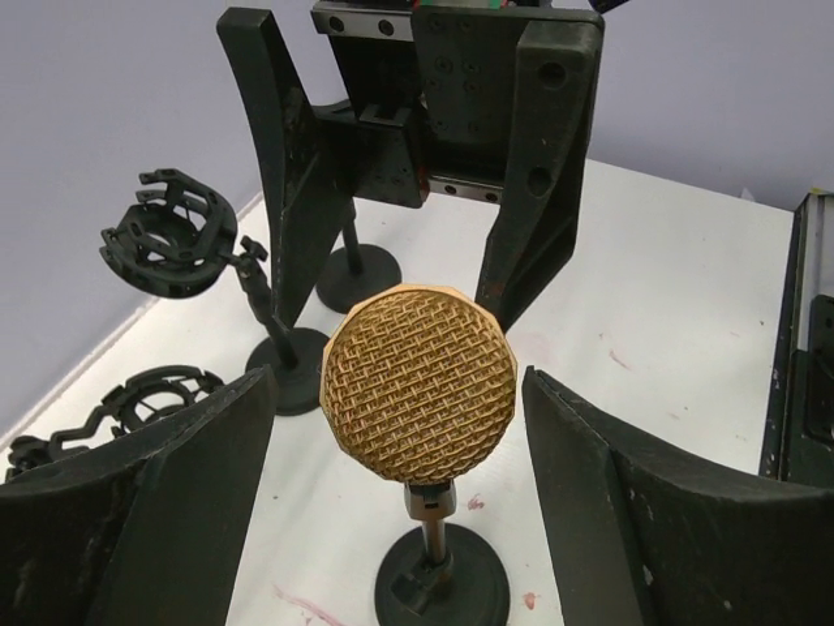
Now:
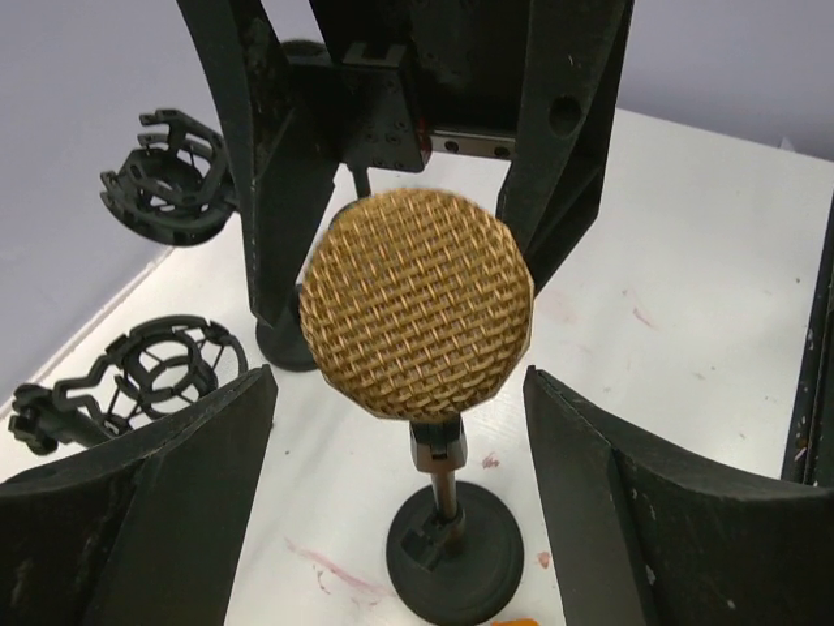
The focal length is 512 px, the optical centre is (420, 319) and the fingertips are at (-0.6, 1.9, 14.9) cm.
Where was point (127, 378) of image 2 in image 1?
[123, 430]
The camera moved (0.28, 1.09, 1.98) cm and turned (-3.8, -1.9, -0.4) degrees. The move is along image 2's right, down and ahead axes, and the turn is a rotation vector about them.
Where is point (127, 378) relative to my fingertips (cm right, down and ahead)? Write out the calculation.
In image 1: (123, 430)
Lens distortion: small
Corrected for the turn = (123, 430) rotated by (3.8, 1.9, 0.4) degrees = (148, 391)
Parallax in x = 148 − 127 = 21 px
Pixels from centre = 148 − 420 = -272 px
Depth = (focal length × move right − pixels from centre × move ahead) / parallax = (512 × 0.28 − (-272) × 1.98) / 21 = (143.36 − (-538.56)) / 21 = 681.92 / 21 = 32.5 cm
Right of the camera ≈ -18.8 cm
Down from the camera ≈ 3.8 cm
Offset = (right, down, depth) − fingertips = (-18.8, 3.8, 32.5) − (-0.6, 1.9, 14.9) = (-18.2, 1.9, 17.6) cm
Between the fingers? no
